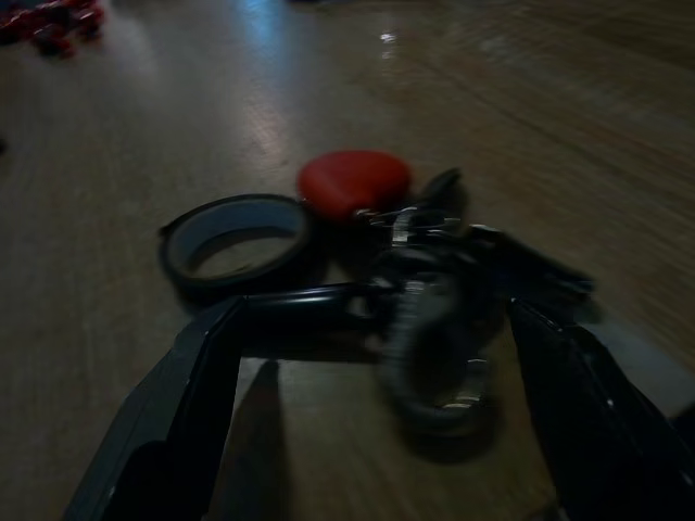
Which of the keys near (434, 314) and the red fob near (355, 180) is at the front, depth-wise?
The keys.
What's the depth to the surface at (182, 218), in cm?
15.3 cm.
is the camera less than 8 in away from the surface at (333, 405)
Yes.
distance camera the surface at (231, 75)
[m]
0.269 m.
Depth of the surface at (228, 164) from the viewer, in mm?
193 mm.
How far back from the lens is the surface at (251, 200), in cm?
15.8 cm.
